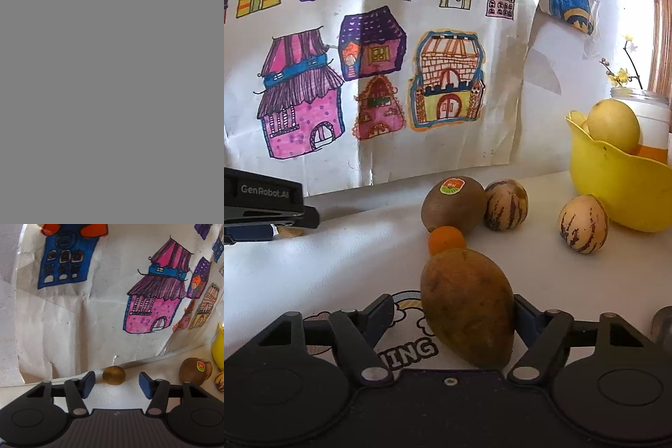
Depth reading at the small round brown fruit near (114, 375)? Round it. 16 centimeters
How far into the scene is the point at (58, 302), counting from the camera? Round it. 9 centimeters
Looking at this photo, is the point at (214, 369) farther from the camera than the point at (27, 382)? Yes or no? Yes
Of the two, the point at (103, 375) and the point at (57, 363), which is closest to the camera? The point at (57, 363)
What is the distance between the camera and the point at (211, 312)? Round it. 21 centimeters
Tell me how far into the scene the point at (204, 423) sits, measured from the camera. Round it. 4 centimeters
